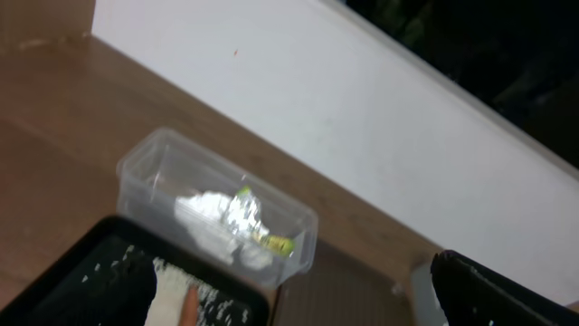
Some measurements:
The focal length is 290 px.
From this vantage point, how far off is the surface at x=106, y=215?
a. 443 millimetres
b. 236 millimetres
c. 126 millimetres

a. 443 millimetres

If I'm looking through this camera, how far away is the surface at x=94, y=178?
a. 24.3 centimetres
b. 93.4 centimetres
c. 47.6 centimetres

c. 47.6 centimetres

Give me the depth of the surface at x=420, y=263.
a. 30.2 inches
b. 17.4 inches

a. 30.2 inches

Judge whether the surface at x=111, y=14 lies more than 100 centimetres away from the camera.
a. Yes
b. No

b. No

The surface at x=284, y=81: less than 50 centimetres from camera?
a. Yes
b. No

b. No

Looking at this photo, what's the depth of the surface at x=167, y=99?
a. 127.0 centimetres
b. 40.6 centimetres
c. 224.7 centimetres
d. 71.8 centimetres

d. 71.8 centimetres

